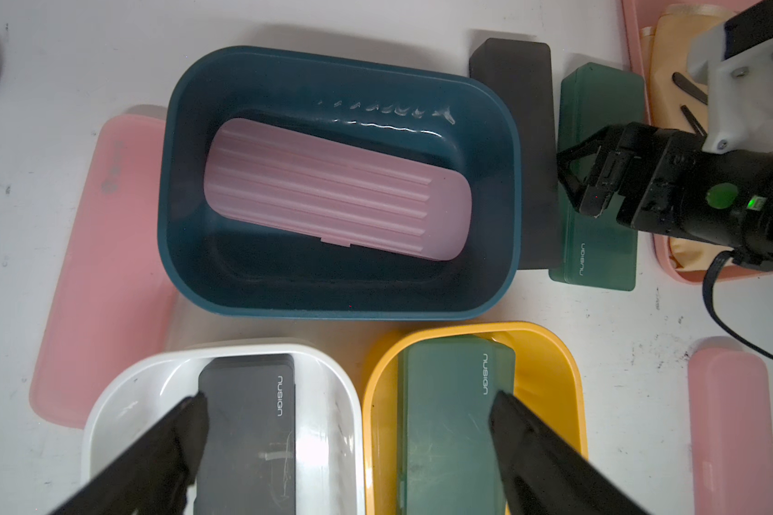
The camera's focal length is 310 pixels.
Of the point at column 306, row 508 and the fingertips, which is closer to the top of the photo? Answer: The fingertips
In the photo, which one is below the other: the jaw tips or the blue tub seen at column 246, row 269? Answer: The jaw tips
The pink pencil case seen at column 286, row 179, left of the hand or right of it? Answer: Left
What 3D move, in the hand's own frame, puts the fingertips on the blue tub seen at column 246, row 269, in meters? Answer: 0.085 meters left, 0.052 meters down and 0.153 meters forward
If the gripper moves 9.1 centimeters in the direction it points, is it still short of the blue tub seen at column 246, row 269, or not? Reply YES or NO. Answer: YES
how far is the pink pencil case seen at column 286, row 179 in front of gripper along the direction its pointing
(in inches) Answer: ~6.7 inches
